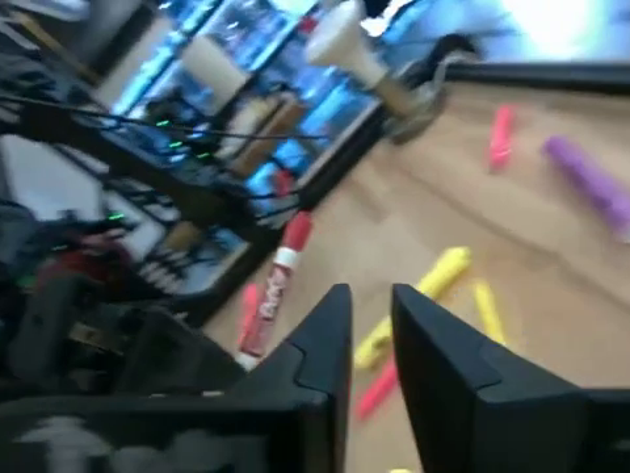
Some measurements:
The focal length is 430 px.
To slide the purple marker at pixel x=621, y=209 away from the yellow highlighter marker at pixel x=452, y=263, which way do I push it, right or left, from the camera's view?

right

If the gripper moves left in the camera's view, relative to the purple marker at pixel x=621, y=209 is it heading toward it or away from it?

away from it

